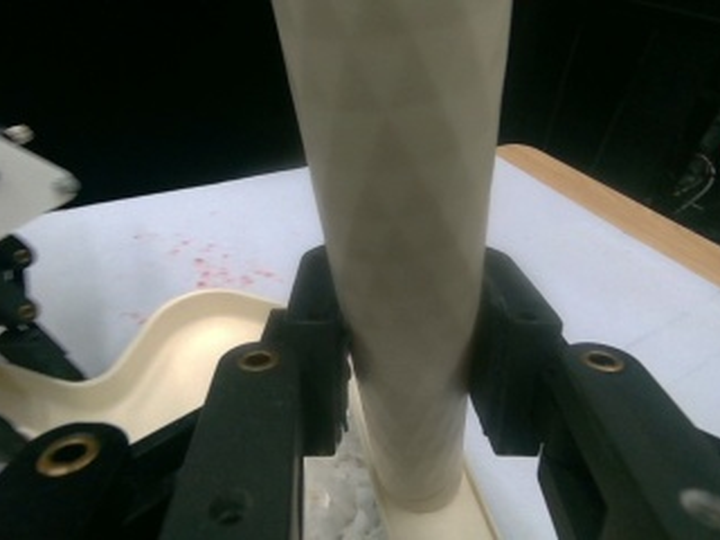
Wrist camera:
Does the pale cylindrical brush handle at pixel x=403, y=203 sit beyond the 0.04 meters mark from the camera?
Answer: Yes.
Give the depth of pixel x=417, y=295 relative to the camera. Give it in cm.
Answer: 7.2 centimeters from the camera.
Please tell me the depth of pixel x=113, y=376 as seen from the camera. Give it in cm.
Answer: It's about 21.7 centimeters away.
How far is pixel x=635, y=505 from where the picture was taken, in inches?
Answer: Somewhere near 2.0 inches.
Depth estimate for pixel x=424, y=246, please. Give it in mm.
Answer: The depth is 66 millimeters.
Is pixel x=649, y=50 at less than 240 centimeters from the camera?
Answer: Yes.
